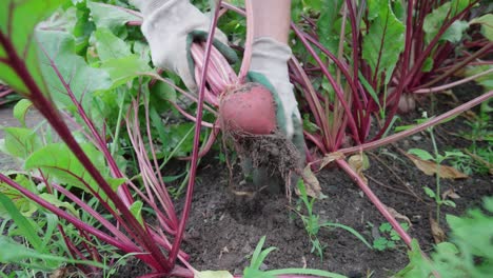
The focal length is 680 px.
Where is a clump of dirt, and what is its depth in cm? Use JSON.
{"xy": [269, 153], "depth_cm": 92.9}
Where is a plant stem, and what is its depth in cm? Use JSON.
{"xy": [437, 176], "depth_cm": 97.4}
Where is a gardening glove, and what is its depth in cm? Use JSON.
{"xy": [281, 95], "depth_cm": 99.9}
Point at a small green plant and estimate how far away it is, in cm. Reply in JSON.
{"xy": [438, 170], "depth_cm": 96.3}
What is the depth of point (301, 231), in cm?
96.4
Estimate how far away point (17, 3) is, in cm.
60.9
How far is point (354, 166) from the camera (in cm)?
105.1
